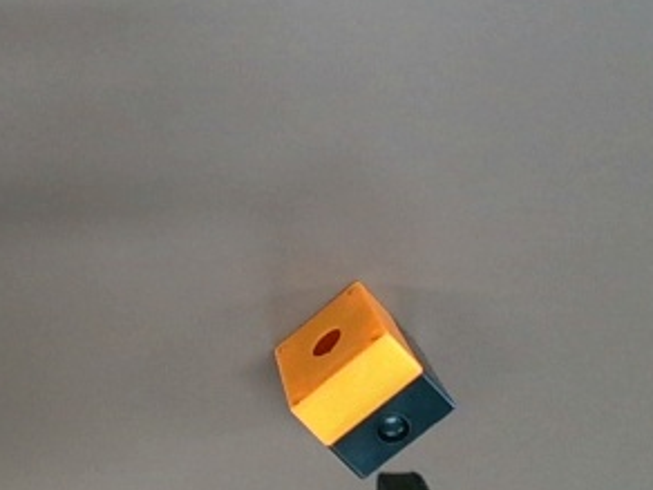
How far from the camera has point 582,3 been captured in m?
0.525

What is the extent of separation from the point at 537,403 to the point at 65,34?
393 mm

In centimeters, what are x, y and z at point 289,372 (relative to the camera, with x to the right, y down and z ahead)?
(-2.4, 7.6, 53.5)

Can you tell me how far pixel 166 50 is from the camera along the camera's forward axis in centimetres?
48.8

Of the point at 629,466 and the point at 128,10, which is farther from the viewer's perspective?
the point at 629,466

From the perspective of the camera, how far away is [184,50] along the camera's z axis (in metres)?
0.490

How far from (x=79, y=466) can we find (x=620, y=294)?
0.373 m

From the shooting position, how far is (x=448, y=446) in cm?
62.2

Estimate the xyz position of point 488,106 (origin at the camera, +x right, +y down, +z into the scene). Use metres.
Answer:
(0.096, -0.084, 0.538)

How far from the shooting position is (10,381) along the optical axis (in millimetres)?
545

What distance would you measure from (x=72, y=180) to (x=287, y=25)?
0.157m

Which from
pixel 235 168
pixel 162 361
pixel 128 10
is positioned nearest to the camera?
pixel 128 10

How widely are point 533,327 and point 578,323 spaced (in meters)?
0.029

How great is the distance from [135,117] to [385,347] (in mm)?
195

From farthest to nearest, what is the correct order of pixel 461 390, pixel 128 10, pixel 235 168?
1. pixel 461 390
2. pixel 235 168
3. pixel 128 10

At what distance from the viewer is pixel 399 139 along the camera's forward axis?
0.535 m

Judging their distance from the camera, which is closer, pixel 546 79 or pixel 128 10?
pixel 128 10

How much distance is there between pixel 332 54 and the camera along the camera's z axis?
1.667ft

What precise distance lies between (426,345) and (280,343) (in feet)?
0.314

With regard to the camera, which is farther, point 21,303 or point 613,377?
point 613,377

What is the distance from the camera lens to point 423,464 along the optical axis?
0.624 m

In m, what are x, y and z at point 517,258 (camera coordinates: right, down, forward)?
(0.119, 0.007, 0.579)

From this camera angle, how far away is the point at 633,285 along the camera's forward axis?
0.601m
